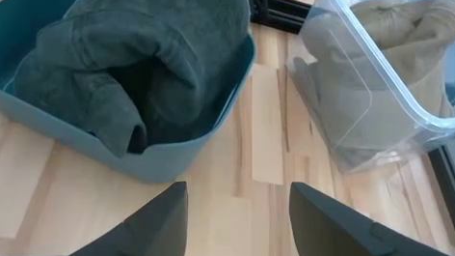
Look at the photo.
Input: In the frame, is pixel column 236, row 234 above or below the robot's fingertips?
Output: Below.
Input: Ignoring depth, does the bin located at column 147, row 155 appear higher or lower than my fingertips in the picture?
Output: Higher.
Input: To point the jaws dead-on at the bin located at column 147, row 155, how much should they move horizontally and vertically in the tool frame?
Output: Left: 6.9 cm / down: 5.4 cm.
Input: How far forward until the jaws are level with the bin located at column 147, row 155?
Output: Around 16.3 cm.
